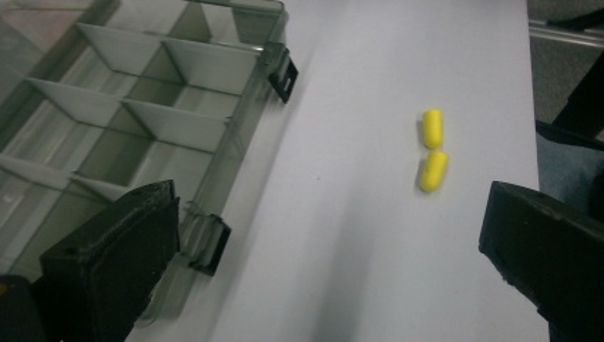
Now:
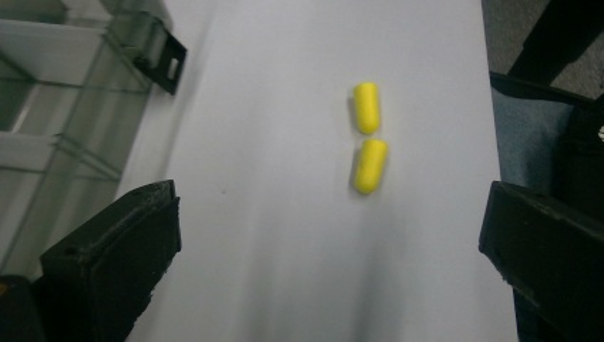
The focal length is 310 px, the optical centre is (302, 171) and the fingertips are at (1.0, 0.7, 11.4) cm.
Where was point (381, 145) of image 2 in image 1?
[443, 156]
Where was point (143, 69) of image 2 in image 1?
[273, 82]
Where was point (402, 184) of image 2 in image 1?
[457, 188]
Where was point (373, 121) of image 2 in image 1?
[437, 139]
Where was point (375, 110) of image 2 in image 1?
[439, 130]
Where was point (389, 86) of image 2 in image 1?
[451, 114]
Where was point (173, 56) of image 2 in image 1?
[289, 76]
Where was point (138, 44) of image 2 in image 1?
[274, 65]
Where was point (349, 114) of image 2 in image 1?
[417, 133]
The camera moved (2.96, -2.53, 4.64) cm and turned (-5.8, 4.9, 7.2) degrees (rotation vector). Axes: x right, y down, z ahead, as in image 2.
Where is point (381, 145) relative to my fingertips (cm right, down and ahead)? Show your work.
Same point in image 1: (443, 156)
Lens distortion: small
Without the rotation = (443, 156) rotated by (5.8, -4.9, -7.2) degrees = (409, 110)
Shift in y = 110 − 145 = -35 px
Pixels from centre = 110 − 171 = -61 px
Depth = (focal length × move down − pixels from centre × move ahead) ÷ shift = (310 × (-2.53) − (-61) × 4.64) ÷ (-35) = (-784.3 − (-283.04)) ÷ (-35) = -501.26 ÷ (-35) = 14.3 cm
Right of the camera = (x − centre x) × depth ÷ focal length = (381 − 302) × 14.3 ÷ 310 = 3.6 cm
Down from the camera = (y − centre y) × depth ÷ focal length = (145 − 171) × 14.3 ÷ 310 = -1.2 cm
Offset = (right, down, depth) − fingertips = (3.6, -1.2, 14.3) − (1.0, 0.7, 11.4) = (2.6, -1.9, 2.9) cm
Between the fingers? no
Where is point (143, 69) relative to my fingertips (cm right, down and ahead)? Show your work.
Same point in image 1: (273, 82)
Lens distortion: small
Without the rotation = (273, 82) rotated by (5.8, -4.9, -7.2) degrees = (231, 52)
Shift in x = 231 − 143 = 88 px
Pixels from centre = 231 − 302 = -71 px
Depth = (focal length × move right − pixels from centre × move ahead) ÷ shift = (310 × 2.96 − (-71) × 4.64) ÷ 88 = (917.6 − (-329.44)) ÷ 88 = 1247.04 ÷ 88 = 14.2 cm
Right of the camera = (x − centre x) × depth ÷ focal length = (143 − 302) × 14.2 ÷ 310 = -7.3 cm
Down from the camera = (y − centre y) × depth ÷ focal length = (69 − 171) × 14.2 ÷ 310 = -4.7 cm
Offset = (right, down, depth) − fingertips = (-7.3, -4.7, 14.2) − (1.0, 0.7, 11.4) = (-8.3, -5.4, 2.8) cm
Between the fingers? no
